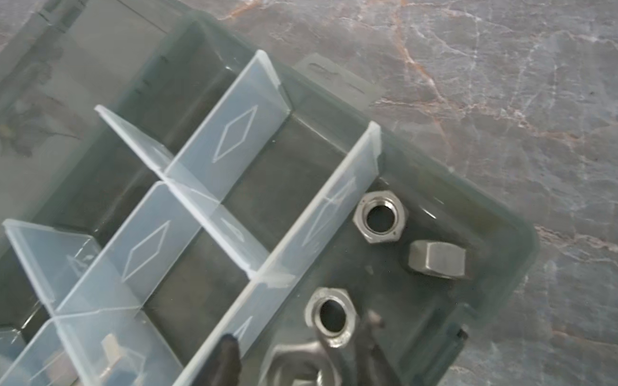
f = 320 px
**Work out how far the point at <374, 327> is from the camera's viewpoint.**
6.5 inches

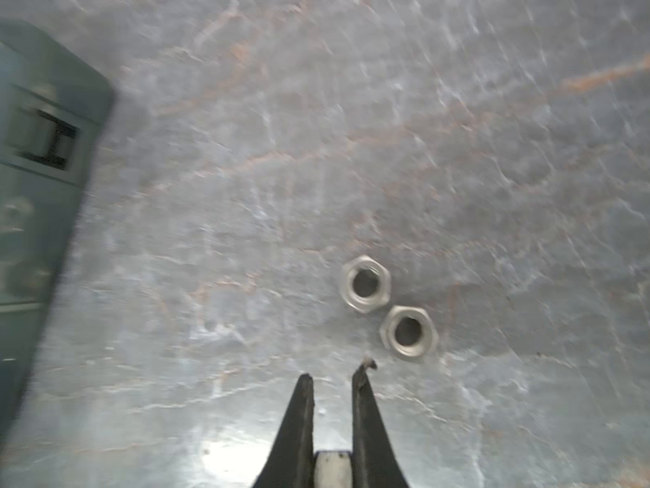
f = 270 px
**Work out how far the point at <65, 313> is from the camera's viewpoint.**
7.5 inches

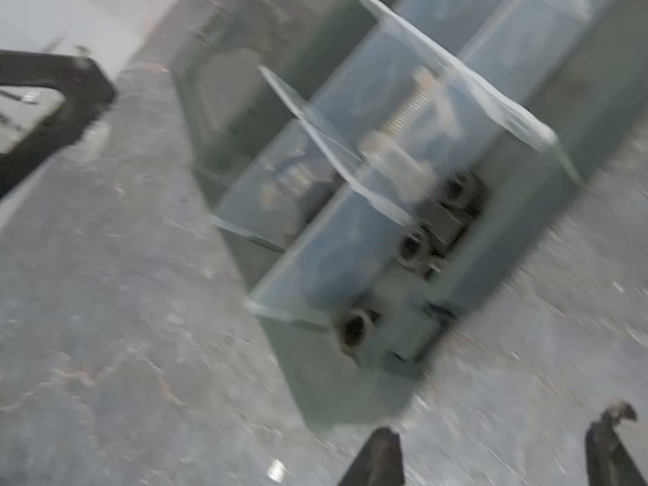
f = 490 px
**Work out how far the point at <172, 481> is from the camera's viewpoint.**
13.4 inches

